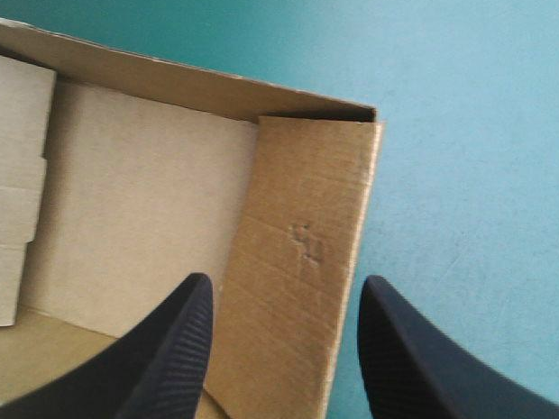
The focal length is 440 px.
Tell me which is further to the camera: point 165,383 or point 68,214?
point 68,214

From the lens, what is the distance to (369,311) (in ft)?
0.357

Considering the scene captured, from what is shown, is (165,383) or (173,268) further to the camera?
(173,268)

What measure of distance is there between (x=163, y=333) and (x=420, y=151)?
0.283 metres

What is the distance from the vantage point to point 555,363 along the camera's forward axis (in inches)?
12.10

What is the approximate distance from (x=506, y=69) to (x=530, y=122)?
43mm

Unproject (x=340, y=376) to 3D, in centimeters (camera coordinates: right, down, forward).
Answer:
(4.3, 11.7, 32.1)

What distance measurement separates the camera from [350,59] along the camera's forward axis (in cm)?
34.4

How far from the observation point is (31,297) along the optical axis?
12.29 inches

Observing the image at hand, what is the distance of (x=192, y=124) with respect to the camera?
0.312m

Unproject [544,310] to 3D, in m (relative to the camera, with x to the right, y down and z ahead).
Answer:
(0.182, 0.069, 0.312)

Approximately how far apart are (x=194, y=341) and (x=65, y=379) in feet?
0.114

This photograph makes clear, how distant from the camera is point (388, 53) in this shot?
34.1 cm

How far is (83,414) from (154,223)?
256 mm

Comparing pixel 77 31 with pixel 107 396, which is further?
pixel 77 31

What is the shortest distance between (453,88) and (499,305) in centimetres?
16.0

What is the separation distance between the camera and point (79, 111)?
316mm

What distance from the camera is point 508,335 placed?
31.2 centimetres

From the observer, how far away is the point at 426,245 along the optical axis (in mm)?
324

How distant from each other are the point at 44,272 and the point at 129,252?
0.060 meters

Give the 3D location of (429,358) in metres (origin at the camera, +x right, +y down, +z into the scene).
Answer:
(0.027, 0.026, 0.081)
